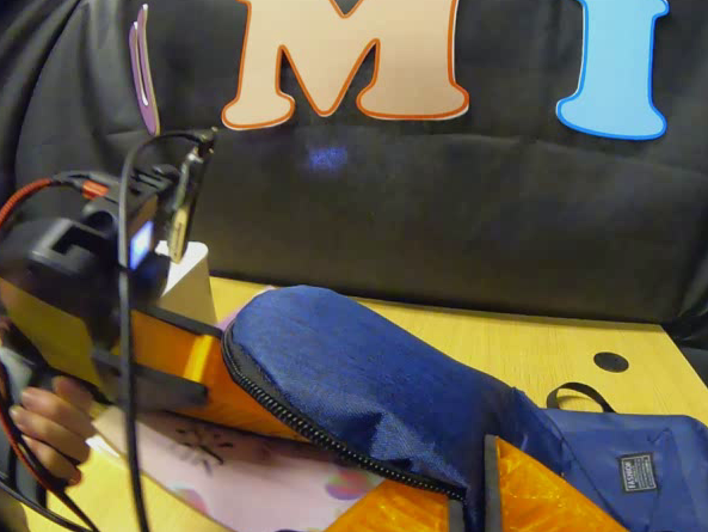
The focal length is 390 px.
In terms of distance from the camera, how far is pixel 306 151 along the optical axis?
0.54 metres

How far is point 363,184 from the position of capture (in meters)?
0.54

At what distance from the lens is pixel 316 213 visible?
1.905ft

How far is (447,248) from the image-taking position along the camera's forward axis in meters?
0.53

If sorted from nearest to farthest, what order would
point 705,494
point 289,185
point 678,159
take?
point 705,494 → point 678,159 → point 289,185

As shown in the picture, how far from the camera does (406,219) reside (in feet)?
1.76

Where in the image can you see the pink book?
[242, 472]

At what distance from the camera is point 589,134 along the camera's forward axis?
39.8 cm

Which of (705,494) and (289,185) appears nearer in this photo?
(705,494)

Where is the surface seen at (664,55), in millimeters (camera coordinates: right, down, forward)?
(374, -339, 310)

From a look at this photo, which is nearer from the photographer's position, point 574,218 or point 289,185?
point 574,218

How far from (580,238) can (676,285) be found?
7.31 inches

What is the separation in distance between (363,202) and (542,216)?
25.4cm

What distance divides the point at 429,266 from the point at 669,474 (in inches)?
17.22

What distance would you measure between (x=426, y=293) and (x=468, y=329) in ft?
0.31

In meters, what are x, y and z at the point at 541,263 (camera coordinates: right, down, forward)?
(0.262, -0.005, 0.491)

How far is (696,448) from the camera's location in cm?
17.6

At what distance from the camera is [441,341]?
492 millimetres

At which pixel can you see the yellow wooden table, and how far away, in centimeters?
[577,347], 44.3 centimeters
